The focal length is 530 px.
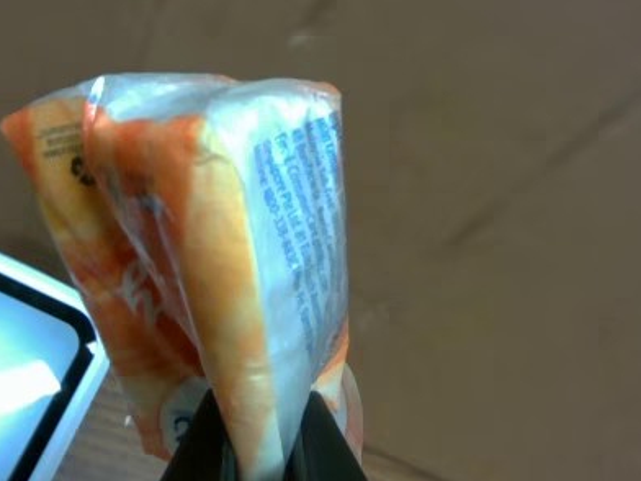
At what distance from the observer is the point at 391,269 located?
0.240 m

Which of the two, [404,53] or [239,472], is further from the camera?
[404,53]

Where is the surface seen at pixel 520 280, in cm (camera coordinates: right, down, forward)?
(8.4, 1.7, 23.2)

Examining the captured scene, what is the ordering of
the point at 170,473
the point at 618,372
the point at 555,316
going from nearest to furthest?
the point at 170,473
the point at 555,316
the point at 618,372

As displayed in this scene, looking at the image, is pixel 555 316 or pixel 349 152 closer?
pixel 349 152

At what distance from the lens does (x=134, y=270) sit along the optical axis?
0.085 meters

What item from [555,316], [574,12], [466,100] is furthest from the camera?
[555,316]

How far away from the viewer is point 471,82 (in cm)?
17.2

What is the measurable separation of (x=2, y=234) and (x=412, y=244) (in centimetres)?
21.0

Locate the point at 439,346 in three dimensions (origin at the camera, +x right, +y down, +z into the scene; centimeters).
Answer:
(5.9, 5.3, 27.3)

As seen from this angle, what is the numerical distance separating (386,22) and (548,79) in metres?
0.053

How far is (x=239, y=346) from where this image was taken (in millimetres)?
70

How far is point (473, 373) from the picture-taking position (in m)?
0.285

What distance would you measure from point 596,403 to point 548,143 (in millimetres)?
169

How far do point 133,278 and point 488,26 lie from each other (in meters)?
0.129

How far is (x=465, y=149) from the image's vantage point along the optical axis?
0.190 m

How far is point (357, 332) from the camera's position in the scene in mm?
276

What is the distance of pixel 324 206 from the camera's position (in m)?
0.085

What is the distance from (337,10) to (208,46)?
4.6 centimetres

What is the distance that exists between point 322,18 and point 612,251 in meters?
0.142

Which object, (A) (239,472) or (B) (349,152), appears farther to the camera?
(B) (349,152)

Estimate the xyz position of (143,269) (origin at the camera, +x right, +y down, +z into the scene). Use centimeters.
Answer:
(-2.9, 0.5, 8.4)

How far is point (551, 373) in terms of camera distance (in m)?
0.275
